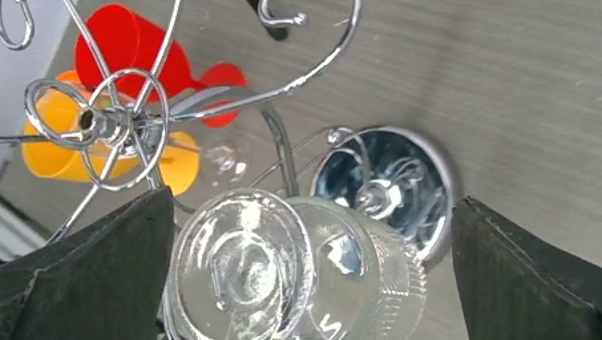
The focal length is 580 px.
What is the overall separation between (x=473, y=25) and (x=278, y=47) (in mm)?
213

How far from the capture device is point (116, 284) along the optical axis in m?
0.109

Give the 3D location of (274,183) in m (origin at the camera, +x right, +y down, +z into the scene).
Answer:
(-0.027, 0.014, 0.602)

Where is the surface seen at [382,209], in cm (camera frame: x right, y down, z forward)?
(7.3, 3.4, 51.3)

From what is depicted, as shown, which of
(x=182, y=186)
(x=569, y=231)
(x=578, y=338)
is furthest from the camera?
(x=182, y=186)

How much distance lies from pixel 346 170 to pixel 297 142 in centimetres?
7.8

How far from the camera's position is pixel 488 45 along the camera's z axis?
511mm

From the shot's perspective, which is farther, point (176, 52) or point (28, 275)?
point (176, 52)

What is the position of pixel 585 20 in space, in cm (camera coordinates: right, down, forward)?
(24.3, -12.7, 47.3)

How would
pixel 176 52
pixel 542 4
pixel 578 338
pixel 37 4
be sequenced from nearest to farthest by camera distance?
1. pixel 578 338
2. pixel 542 4
3. pixel 176 52
4. pixel 37 4

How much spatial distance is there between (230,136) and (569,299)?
0.574m

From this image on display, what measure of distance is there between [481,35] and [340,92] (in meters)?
0.147

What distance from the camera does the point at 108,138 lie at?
260mm

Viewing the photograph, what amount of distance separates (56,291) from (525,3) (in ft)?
1.658

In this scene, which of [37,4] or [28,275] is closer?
[28,275]

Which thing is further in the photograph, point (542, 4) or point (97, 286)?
point (542, 4)

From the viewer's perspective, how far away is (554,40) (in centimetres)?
48.3

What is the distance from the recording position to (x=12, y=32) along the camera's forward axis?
2.718ft

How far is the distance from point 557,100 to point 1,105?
30.16 inches

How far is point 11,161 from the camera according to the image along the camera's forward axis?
824 mm

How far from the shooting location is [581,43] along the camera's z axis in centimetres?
47.2

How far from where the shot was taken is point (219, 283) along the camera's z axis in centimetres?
20.1

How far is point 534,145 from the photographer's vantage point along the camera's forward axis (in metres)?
0.479
